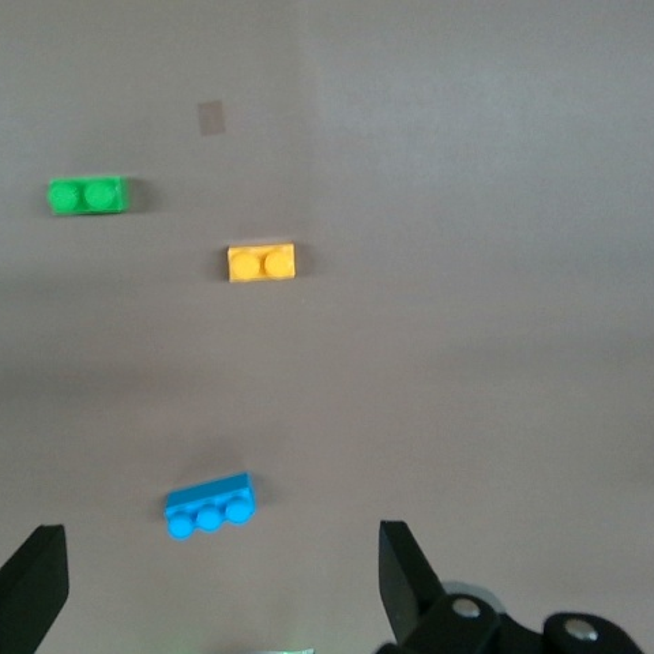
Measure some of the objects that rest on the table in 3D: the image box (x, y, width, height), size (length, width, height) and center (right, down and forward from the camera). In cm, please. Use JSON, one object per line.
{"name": "green toy brick", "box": [46, 177, 83, 38], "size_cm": [6.4, 3.0, 5.1], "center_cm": [-21.7, -12.2, 46.7]}
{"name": "blue toy brick", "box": [165, 473, 91, 67], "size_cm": [9.7, 4.0, 4.2], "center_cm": [-12.7, 19.3, 57.1]}

